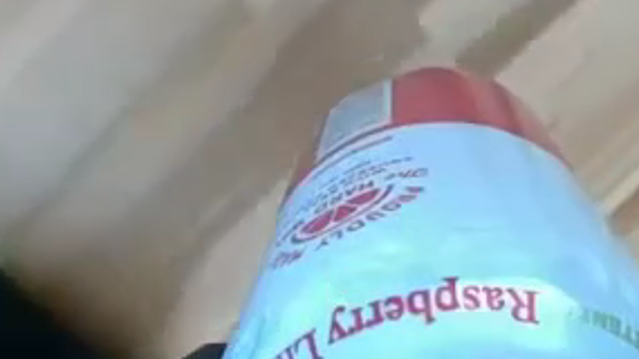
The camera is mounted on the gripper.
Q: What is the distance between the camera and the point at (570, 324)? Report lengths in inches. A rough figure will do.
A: Looks like 3 inches.
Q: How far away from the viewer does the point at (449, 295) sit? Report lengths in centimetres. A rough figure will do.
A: The depth is 8 centimetres.
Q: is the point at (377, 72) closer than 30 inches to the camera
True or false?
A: True.
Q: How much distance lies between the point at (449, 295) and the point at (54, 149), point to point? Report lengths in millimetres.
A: About 270 millimetres apart.
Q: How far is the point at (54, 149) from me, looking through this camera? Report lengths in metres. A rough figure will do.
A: Approximately 0.32 metres.
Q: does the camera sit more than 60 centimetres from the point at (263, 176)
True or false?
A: False.
